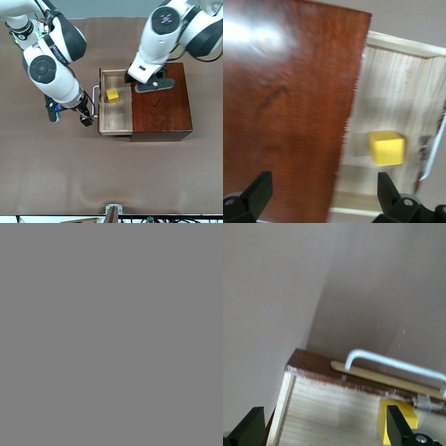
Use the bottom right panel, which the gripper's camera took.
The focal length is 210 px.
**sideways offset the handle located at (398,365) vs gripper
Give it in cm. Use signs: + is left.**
-9.7

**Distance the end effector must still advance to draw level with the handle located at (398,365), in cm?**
14.0

